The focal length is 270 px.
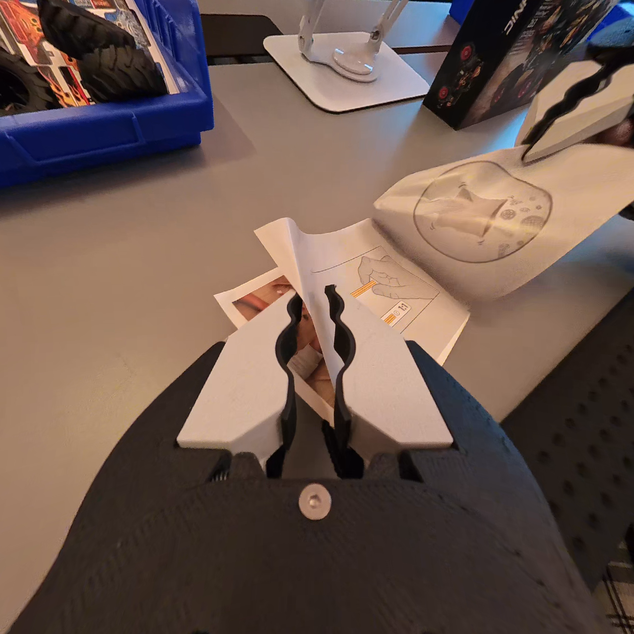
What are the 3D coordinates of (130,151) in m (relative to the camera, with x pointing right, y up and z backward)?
(-0.162, 0.144, -0.232)

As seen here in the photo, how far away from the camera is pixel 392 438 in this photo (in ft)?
0.208

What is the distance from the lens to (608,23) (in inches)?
20.26

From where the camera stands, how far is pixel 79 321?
0.182 m

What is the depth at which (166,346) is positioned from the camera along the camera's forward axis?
18.8 centimetres

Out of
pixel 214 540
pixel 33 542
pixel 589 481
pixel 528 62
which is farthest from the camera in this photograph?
pixel 528 62

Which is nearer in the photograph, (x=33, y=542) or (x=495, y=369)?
(x=33, y=542)

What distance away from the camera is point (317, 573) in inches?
1.61

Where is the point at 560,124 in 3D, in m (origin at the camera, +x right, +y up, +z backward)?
(0.169, 0.134, -0.185)

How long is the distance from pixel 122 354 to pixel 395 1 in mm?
560

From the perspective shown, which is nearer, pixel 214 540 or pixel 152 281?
pixel 214 540

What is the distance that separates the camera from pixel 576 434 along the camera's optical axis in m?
0.211

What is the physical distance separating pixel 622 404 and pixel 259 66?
54.2 cm

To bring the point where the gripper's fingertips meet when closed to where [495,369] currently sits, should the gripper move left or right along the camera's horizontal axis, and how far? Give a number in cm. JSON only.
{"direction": "right", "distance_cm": 16.3}

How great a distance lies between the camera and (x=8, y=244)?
7.56 inches

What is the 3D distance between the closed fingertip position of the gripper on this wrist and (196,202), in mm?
167

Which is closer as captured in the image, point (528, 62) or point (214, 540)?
point (214, 540)

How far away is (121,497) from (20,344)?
19.0cm

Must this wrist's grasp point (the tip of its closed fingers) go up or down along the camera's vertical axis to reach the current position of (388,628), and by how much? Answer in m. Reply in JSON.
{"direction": "down", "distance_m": 0.058}

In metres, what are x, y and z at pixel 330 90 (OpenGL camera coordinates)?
(0.018, 0.305, -0.358)

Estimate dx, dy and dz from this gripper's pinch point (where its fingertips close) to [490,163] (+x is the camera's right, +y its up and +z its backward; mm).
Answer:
(136, 105, -57)

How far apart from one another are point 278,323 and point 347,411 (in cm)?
4.6

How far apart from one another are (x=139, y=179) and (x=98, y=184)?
1.22 inches

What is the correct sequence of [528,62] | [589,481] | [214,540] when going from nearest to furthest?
[214,540] < [589,481] < [528,62]

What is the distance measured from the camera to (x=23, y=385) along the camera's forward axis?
16.1 centimetres

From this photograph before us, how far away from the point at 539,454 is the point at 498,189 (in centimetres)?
20.3

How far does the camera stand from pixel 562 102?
0.194 metres
